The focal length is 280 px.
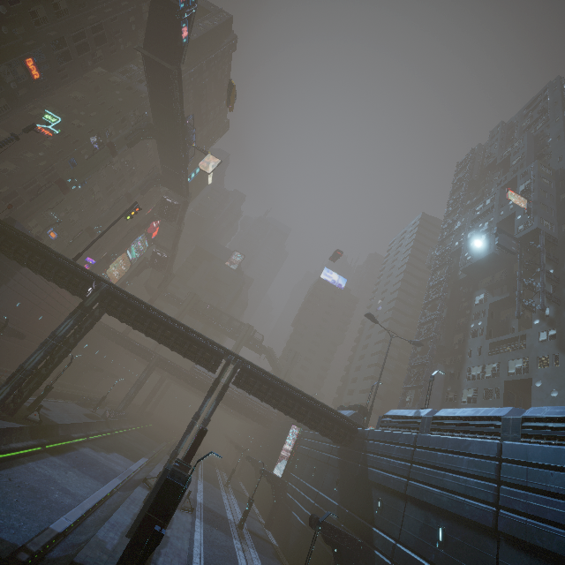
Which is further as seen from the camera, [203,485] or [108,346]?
[108,346]

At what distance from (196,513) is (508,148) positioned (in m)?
75.0

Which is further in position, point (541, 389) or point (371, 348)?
point (371, 348)

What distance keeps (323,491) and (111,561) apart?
18.8m

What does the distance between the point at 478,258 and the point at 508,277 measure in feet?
16.3

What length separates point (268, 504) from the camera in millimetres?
36344

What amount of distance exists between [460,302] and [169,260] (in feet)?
199

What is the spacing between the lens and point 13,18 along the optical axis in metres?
29.5

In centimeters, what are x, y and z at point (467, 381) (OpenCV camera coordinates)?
(2359, 1267, 3603)

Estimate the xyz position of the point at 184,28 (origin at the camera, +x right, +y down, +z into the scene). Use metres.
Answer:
(-11.30, -29.40, 32.72)

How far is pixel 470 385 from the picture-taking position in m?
35.4

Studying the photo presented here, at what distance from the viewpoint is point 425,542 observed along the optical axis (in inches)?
569

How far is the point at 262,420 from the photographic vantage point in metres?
55.9

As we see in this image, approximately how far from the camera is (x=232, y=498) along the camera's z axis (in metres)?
37.2

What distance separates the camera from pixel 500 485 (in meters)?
12.7

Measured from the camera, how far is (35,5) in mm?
29328

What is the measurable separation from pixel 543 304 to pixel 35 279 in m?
58.0

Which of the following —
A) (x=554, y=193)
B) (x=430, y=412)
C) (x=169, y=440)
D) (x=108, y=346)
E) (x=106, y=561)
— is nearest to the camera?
(x=106, y=561)

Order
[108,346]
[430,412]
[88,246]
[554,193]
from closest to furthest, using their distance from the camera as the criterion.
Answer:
[430,412], [88,246], [554,193], [108,346]

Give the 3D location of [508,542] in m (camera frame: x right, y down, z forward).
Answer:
(9.04, 10.43, 11.33)

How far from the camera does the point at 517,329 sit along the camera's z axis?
35.1m

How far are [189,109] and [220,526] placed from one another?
246 ft

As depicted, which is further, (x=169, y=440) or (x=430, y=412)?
(x=169, y=440)
